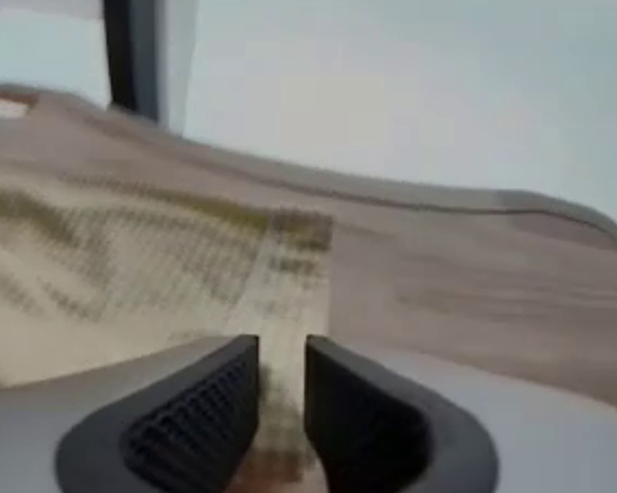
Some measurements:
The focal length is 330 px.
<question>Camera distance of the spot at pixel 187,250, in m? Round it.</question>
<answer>0.15 m</answer>
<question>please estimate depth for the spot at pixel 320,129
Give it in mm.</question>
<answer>612 mm</answer>
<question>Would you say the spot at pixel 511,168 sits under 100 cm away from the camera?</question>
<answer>Yes</answer>
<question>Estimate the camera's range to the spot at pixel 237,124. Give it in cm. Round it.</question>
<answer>64 cm</answer>
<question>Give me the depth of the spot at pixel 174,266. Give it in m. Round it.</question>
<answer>0.15 m</answer>
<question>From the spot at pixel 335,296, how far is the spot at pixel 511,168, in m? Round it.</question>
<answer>0.60 m</answer>
